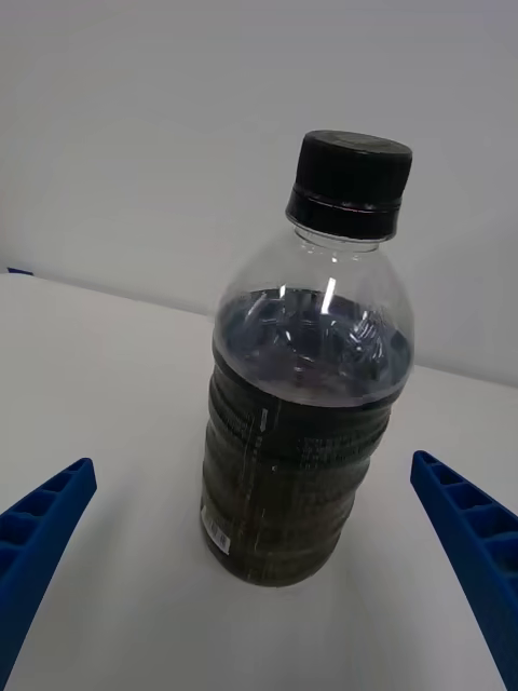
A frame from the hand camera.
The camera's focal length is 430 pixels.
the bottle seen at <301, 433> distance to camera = 0.120 meters
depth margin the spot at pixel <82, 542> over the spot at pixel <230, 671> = 0.033 meters
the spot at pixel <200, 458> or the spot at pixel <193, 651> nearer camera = The spot at pixel <193, 651>
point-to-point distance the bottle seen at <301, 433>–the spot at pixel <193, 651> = 0.112 meters
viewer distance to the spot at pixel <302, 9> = 0.238 meters
